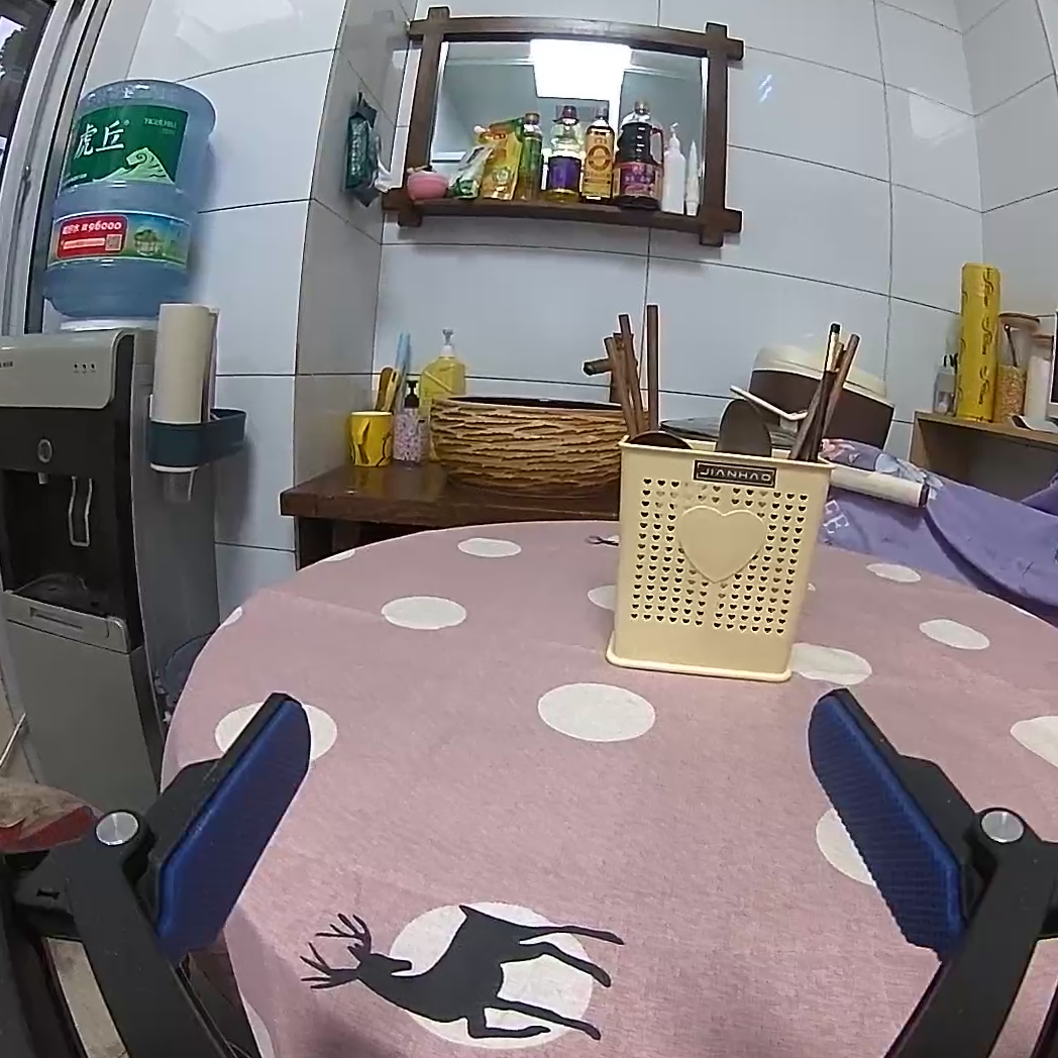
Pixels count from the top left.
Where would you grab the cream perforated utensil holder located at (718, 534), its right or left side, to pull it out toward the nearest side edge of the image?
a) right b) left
a)

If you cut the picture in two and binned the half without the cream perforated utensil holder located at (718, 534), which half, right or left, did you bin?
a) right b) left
b)

